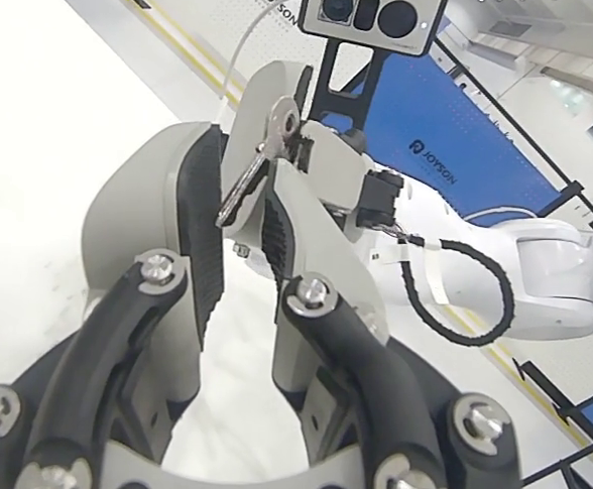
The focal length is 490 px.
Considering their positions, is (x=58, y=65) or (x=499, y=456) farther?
(x=58, y=65)

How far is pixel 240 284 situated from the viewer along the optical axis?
0.543 meters

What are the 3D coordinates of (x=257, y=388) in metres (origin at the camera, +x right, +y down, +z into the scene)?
(-0.037, 0.132, 0.468)

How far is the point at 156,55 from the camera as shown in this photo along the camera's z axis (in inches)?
100.42

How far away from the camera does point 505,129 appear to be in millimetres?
3146

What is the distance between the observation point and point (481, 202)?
3335 millimetres

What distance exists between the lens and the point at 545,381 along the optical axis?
4.082m

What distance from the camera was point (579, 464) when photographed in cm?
367.4

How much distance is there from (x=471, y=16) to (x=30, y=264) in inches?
312.63

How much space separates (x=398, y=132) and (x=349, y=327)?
323.2 cm

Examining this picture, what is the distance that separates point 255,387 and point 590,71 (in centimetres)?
699.4

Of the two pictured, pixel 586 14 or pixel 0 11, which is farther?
pixel 586 14

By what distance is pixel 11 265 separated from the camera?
1.051ft

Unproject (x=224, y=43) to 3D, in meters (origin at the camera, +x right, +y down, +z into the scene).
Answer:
(-0.453, -1.283, 2.942)

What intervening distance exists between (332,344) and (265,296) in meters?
0.493

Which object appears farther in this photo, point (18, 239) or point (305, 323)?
point (18, 239)

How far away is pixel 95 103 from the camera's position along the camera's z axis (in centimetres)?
52.4
